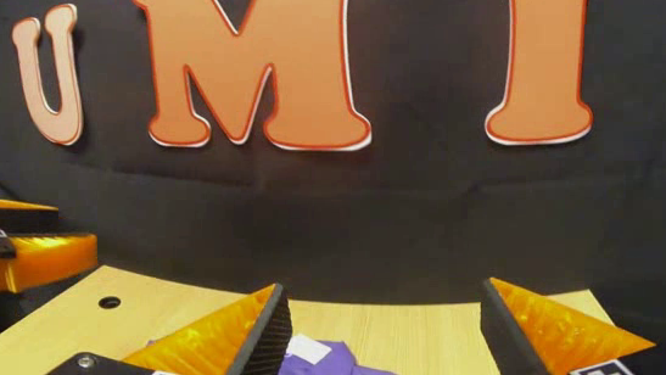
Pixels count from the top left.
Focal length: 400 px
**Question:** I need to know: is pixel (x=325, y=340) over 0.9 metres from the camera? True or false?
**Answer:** false

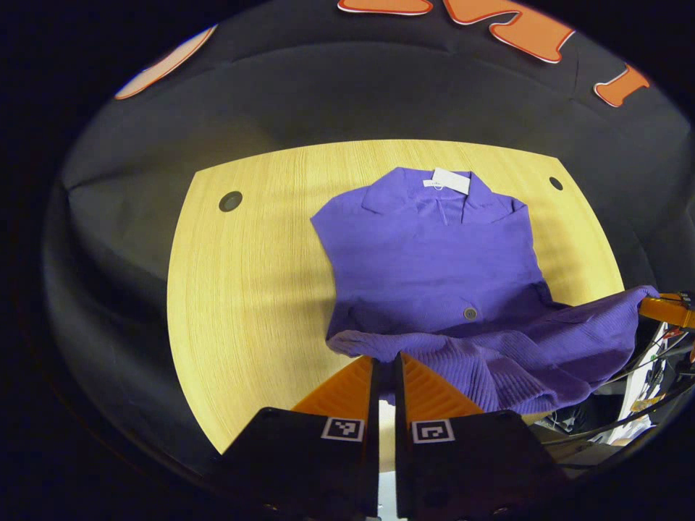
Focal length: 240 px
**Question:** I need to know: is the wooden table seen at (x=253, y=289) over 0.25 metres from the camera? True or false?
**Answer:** true

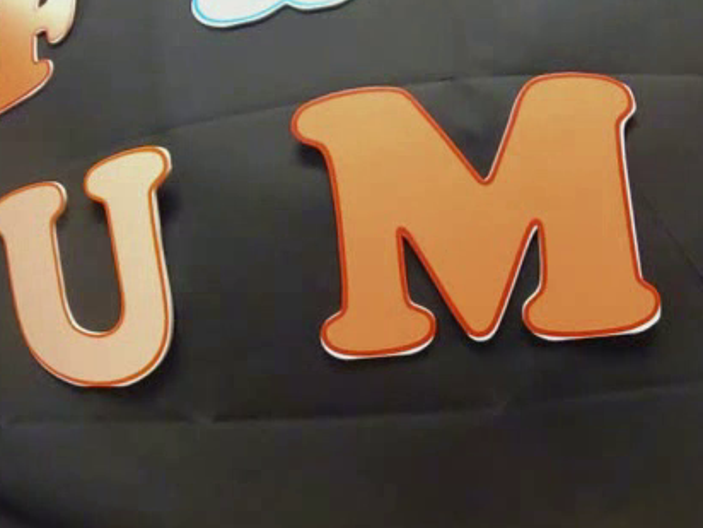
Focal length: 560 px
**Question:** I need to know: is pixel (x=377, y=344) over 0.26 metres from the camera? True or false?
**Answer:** true

